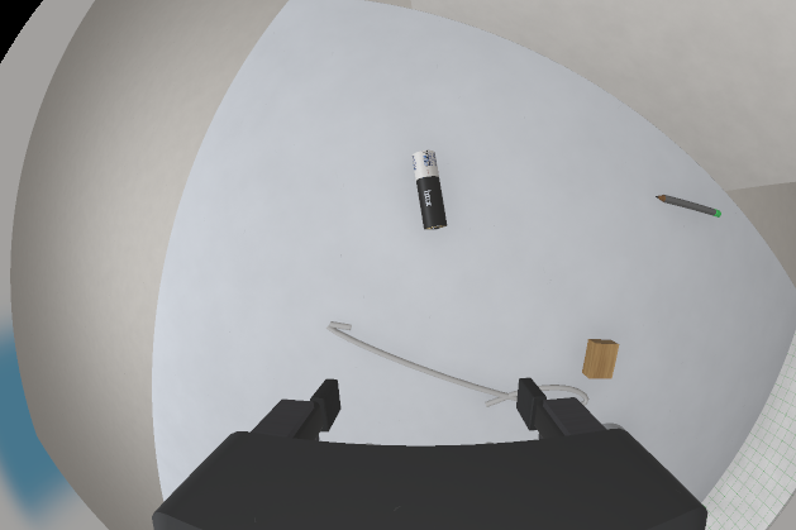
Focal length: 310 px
Query: How far is the battery from where the fingertips are? I need it in centimetres. Tell me briefly.
Result: 17.5 cm.
Query: How far is the pencil from where the fingertips are? I need it in centimetres. Tell me briefly.
Result: 34.8 cm.
Query: How far is the block from where the fingertips are? I need it in centimetres. Tell me briefly.
Result: 20.8 cm.
Query: How far is pixel [276, 187] from where the fingertips are? I need it in centimetres. Tell me briefly.
Result: 26.0 cm.
